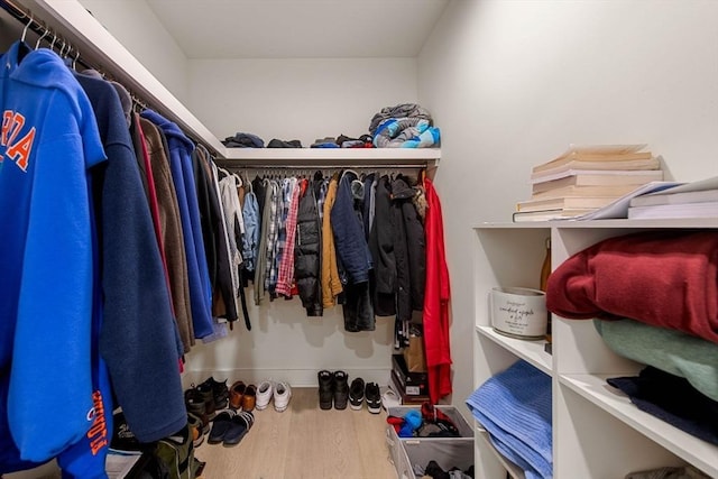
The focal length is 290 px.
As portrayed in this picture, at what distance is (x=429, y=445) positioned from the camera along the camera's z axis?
139 cm

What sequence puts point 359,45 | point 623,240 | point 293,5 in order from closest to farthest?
point 623,240, point 293,5, point 359,45

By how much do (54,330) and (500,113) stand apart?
1536mm

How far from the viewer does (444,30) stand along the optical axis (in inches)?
70.9

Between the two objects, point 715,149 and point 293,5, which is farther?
point 293,5

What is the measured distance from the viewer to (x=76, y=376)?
56 cm

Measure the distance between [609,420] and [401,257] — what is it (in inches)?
49.8

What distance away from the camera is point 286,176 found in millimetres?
2184

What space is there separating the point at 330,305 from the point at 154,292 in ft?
3.93

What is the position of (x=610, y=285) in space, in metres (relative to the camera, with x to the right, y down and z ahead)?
(0.42, 0.08, 0.49)

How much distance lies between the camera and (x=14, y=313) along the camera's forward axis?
58 cm

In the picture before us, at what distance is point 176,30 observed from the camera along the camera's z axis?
197 cm

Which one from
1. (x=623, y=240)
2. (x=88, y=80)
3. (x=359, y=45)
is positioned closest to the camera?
(x=623, y=240)

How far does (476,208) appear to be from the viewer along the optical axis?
1442 millimetres

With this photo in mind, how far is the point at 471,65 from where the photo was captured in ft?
4.86

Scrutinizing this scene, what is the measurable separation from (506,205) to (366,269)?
842 millimetres

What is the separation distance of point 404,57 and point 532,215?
81.7 inches

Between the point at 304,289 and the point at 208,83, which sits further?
the point at 208,83

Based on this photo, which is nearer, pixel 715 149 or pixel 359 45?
pixel 715 149

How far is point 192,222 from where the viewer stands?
109 centimetres

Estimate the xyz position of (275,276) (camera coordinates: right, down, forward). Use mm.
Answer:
(-526, 233, 1843)

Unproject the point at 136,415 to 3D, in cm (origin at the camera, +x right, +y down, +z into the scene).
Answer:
(-48, 38, 63)

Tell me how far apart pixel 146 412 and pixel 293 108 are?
2192 millimetres
